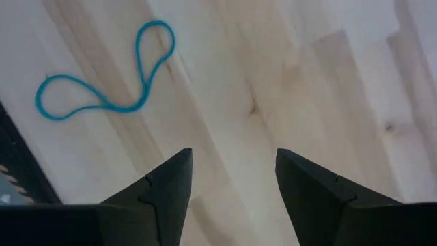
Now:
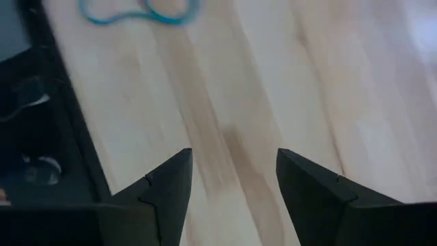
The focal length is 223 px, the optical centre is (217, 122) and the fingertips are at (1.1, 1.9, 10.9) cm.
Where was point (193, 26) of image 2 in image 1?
[148, 110]
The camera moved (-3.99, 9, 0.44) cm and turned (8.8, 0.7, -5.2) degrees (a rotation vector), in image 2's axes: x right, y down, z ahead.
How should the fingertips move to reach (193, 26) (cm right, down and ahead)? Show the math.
Match in image 1: (148, 110)
Lens distortion: small
Corrected for the turn = (148, 110) rotated by (-8.8, -0.7, 5.2) degrees = (145, 138)
Disparity in y = 138 − 26 = 112 px
Pixels from centre = 138 − 122 = 16 px
Depth = (focal length × move down − pixels from centre × move ahead) / disparity = (223 × 9 − 16 × 0.44) / 112 = (2007 − 7.04) / 112 = 1999.96 / 112 = 17.9 cm
Right of the camera = (x − centre x) × depth / focal length = (193 − 217) × 17.9 / 223 = -1.9 cm
Down from the camera = (y − centre y) × depth / focal length = (26 − 122) × 17.9 / 223 = -7.7 cm
Offset = (right, down, depth) − fingertips = (-1.9, -7.7, 17.9) − (1.1, 1.9, 10.9) = (-3.0, -9.6, 7.0) cm
Between the fingers? no
